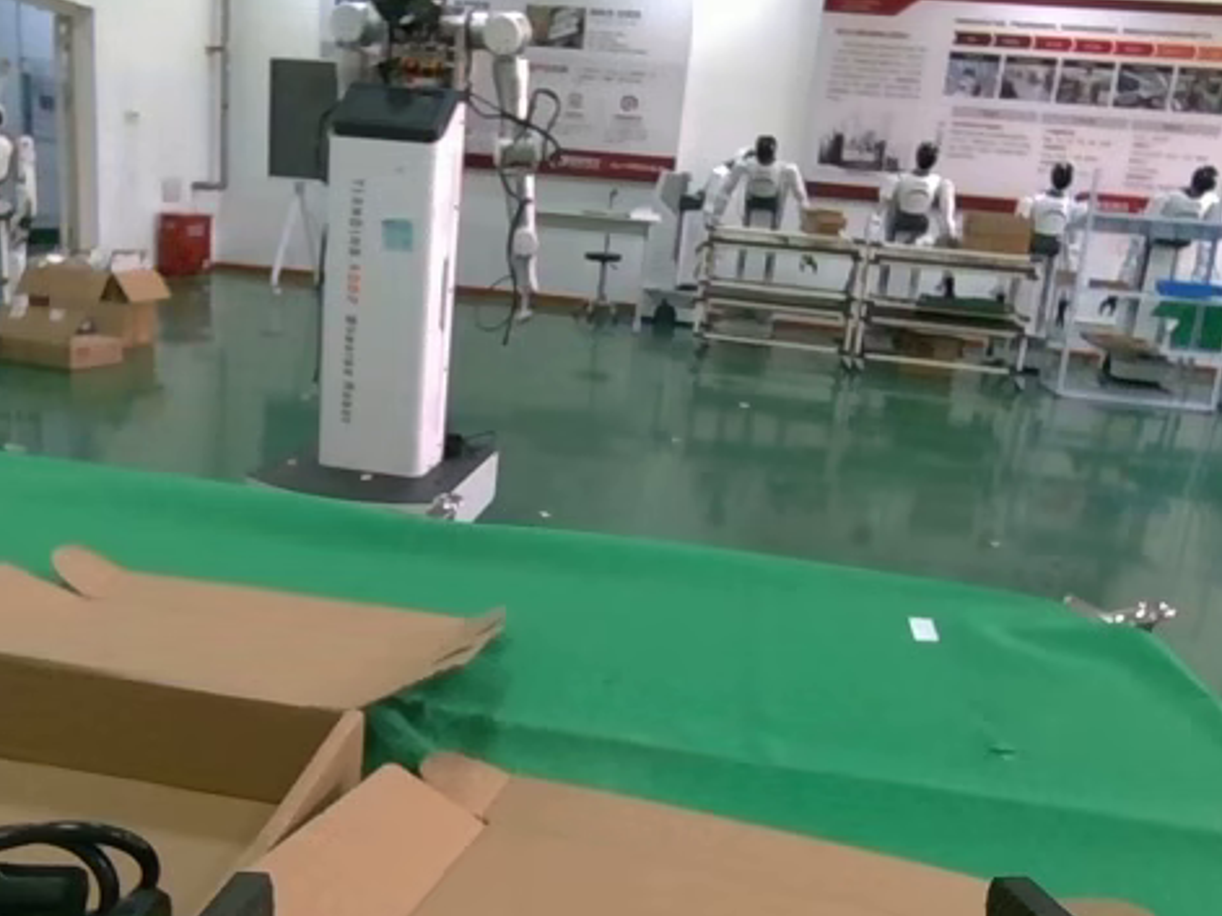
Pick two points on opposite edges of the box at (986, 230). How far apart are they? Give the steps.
Actual span ≈ 36.8 cm
Edge pixels: (963, 228), (1030, 236)
Span in the image = √((1030 − 963)² + (236 − 228)²) = 67 px
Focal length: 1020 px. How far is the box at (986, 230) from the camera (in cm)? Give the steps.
Depth = focal length × actual span ÷ span in the image = 1020 × 36.8 ÷ 67 = 560.2 cm
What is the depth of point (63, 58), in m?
6.09
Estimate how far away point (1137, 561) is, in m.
3.29
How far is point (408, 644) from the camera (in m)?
0.59
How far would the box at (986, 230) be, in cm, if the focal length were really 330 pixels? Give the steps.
Depth = focal length × actual span ÷ span in the image = 330 × 36.8 ÷ 67 = 181.3 cm
